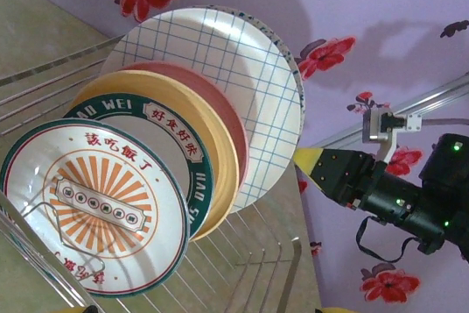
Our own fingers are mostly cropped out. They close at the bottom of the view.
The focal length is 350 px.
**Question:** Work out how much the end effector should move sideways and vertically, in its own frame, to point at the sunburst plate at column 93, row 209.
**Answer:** 107 mm to the left, 96 mm down

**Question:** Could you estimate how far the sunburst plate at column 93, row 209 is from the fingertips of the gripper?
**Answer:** 249 mm

